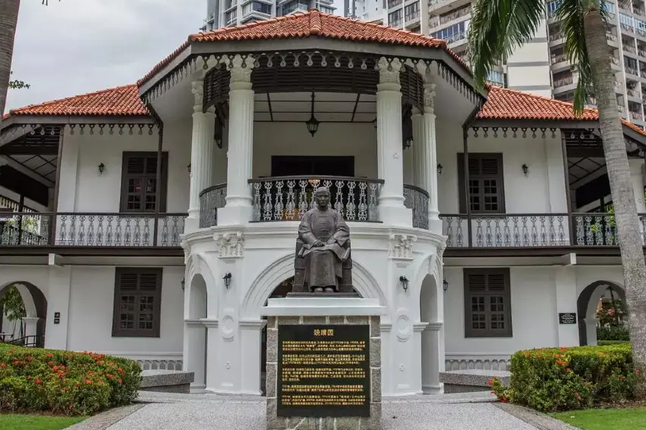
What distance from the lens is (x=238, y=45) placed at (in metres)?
13.7

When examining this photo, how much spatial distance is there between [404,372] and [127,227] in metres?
8.92

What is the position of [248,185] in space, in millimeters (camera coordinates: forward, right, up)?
(14472, -1636, 655)

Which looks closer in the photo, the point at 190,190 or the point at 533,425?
the point at 533,425

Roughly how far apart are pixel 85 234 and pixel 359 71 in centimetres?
911

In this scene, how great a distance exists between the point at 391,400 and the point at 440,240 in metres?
4.21

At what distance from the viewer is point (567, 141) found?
19402 millimetres

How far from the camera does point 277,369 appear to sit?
8888 mm

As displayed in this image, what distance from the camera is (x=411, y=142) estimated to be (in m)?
17.6

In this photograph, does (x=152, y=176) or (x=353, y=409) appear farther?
(x=152, y=176)

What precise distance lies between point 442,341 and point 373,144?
235 inches

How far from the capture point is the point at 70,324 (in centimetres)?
1852

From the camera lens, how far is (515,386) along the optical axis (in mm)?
11569

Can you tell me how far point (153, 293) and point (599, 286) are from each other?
45.9 ft

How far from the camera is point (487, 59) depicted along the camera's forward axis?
1363 cm

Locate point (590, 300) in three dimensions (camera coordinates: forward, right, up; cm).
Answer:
(2252, 919, -293)

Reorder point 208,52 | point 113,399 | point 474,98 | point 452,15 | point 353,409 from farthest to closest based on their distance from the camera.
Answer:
point 452,15, point 474,98, point 208,52, point 113,399, point 353,409

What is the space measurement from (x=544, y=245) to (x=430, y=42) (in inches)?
286

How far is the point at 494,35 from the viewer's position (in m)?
13.4

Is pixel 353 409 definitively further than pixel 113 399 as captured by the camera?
No

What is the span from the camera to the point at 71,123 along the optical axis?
18059mm

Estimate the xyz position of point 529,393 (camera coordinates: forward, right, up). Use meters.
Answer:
(11.06, 3.47, -3.00)

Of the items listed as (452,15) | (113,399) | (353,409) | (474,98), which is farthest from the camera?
(452,15)
